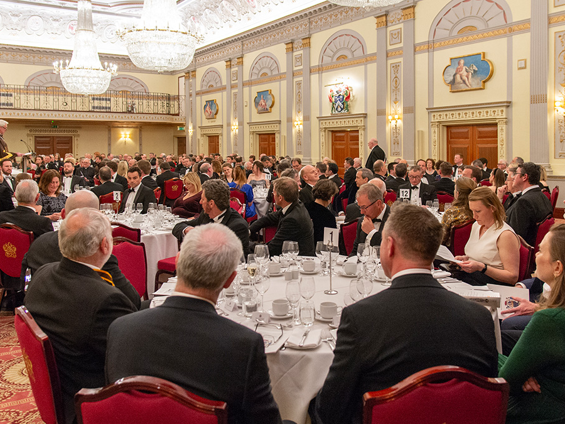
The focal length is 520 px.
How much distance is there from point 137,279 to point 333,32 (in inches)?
509

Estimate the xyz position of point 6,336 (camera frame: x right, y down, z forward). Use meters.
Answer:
(-2.50, 1.13, 4.79)

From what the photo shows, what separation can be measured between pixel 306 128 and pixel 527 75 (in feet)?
23.5

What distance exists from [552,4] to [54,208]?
33.1 feet

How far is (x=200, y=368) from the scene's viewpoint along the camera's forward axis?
1.64m

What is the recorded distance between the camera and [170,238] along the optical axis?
5.69 metres

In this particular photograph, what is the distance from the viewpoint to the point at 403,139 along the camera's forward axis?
1343cm

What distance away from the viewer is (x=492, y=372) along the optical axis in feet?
6.01

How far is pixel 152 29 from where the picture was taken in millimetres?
9942

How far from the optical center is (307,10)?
1577cm

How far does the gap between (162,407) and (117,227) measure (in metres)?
3.34

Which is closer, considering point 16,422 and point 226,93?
point 16,422

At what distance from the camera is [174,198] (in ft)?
32.5

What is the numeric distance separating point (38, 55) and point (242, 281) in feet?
75.8

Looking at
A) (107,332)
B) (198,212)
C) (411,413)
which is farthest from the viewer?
(198,212)

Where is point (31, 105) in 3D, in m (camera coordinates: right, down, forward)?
(-10.35, -4.38, 21.76)

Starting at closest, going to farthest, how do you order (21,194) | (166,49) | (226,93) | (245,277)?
(245,277)
(21,194)
(166,49)
(226,93)

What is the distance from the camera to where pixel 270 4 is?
1792cm

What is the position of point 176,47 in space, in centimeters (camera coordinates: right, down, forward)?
(-211, -327, 1042)

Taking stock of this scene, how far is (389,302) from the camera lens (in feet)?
5.83

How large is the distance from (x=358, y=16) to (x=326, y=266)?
1226 cm

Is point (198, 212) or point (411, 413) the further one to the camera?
point (198, 212)

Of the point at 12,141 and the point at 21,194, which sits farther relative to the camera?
the point at 12,141
